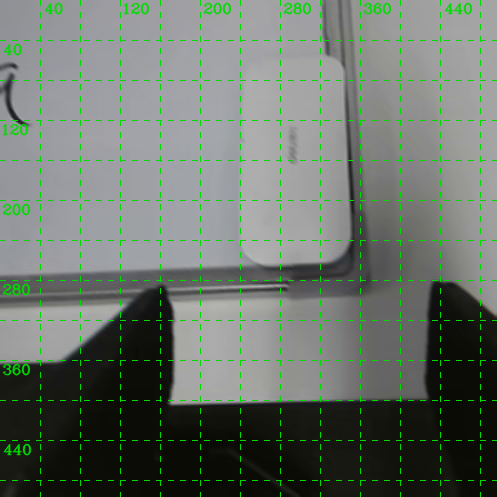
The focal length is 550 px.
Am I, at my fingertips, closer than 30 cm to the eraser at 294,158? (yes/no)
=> Yes.
